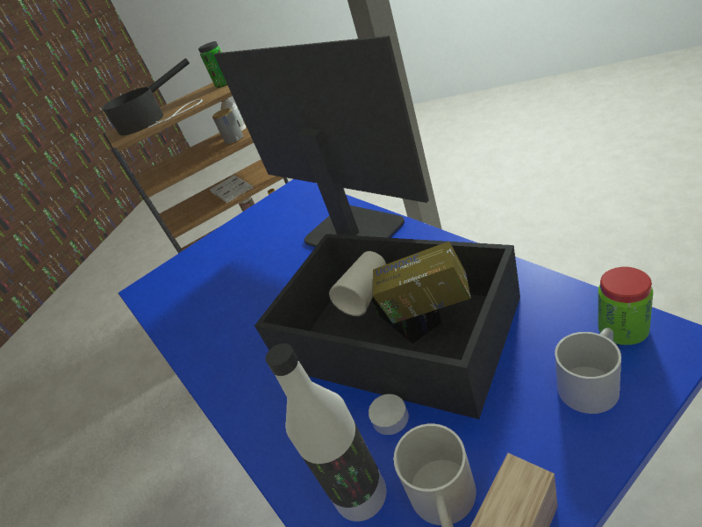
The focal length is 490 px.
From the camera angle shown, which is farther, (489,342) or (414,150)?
(414,150)

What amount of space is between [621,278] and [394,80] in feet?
1.543

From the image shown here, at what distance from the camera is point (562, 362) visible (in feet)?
2.326

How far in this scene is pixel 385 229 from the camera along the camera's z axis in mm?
1154

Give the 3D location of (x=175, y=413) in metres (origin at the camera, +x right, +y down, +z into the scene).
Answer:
(-0.668, 0.568, 1.857)

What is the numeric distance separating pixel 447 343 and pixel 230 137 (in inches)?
49.82

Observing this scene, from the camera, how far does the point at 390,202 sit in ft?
8.426

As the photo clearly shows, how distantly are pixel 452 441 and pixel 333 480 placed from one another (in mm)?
161

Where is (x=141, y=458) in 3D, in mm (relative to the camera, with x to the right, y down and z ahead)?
(-742, 692, 1733)

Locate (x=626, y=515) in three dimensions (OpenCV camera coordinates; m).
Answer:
(0.654, 0.596, 1.158)

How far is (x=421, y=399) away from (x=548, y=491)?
0.789 ft

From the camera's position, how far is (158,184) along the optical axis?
1703 mm

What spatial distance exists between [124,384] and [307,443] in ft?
5.937

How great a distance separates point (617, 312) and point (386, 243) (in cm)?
40.3

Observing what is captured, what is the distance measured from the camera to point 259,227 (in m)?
1.370

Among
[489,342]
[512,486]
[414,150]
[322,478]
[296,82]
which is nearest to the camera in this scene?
[512,486]

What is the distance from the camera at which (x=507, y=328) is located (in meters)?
0.818

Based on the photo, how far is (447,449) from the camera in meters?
0.659

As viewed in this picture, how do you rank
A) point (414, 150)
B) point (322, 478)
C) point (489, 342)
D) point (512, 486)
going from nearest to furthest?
point (512, 486), point (322, 478), point (489, 342), point (414, 150)

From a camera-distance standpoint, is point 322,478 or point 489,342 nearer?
point 322,478

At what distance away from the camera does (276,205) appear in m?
1.437

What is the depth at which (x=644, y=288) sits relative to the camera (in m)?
0.680

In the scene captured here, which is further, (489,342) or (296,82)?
(296,82)
